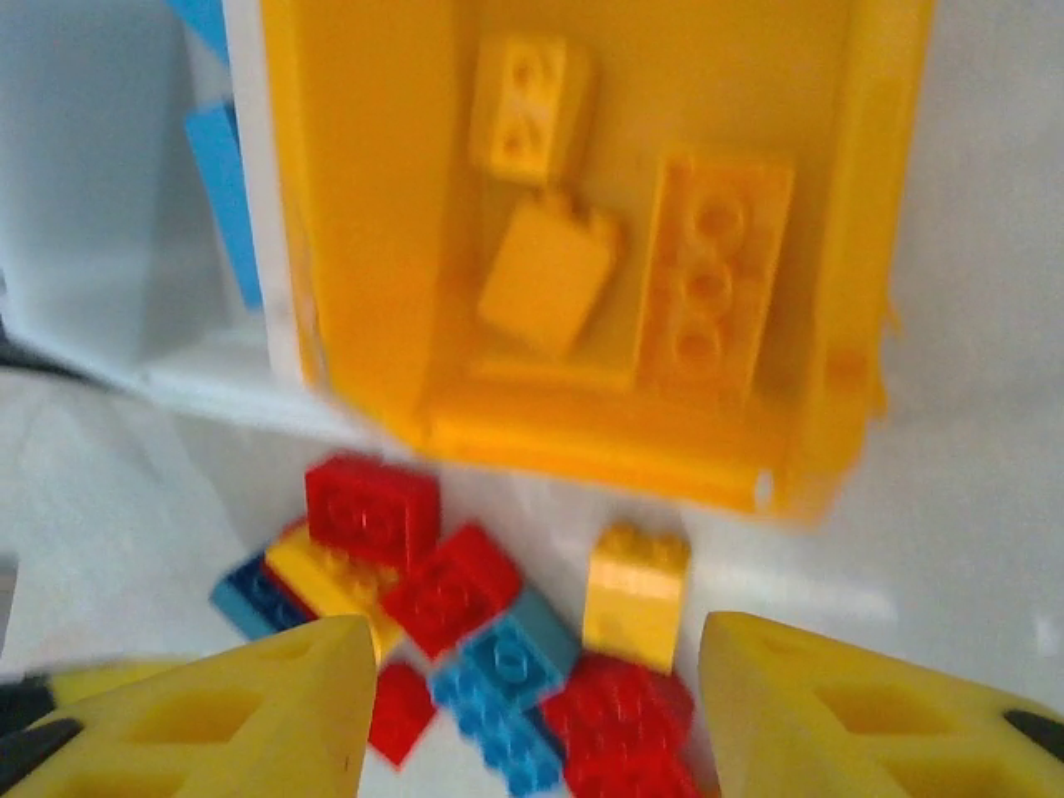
Question: To make the yellow lego at (637, 577)'s bounding box enclose the yellow brick at (330, 582) as well, do you extend it on the left or right side?
Answer: Left.

Question: Suppose a detector swapped the horizontal pixel positions of the yellow lego at (637, 577) and the yellow brick at (330, 582), with x growing rightward. Would the x-value it gives the yellow lego at (637, 577) be too large or too small?
Answer: Too small.

